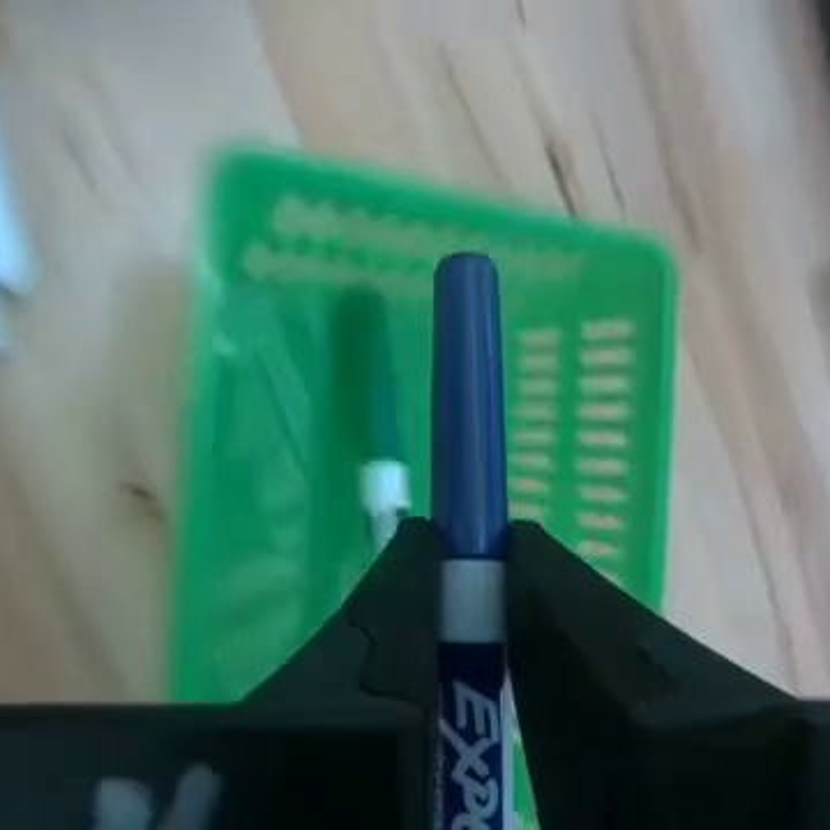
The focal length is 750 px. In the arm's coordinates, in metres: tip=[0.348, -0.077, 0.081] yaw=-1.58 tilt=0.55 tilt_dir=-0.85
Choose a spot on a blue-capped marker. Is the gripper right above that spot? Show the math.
Blue-capped marker: pixel (464, 416)
Going straight down, the gripper lands at: (292, 491)
Offset right in the picture ~ -0.003 m
Offset up in the picture ~ 0.019 m
Picture right, in the arm's axes = (cos(yaw), sin(yaw)) = (cos(-1.58), sin(-1.58)) = (-0.009, -1.000)
Picture up, in the arm's axes = (-sin(yaw), cos(yaw)) = (1.000, -0.009)
Move = offset right * picture right + offset up * picture up = -0.003 * (-0.009, -1.000) + 0.019 * (1.000, -0.009) = (0.019, 0.003) m
Target = tip + move = (0.348, -0.077) + (0.019, 0.003) = (0.367, -0.074) m
Length of the move = sqrt(0.019**2 + 0.003**2) = 0.019 m
Lined up (within 0.02 m)? 0.019 < 0.02, so yes
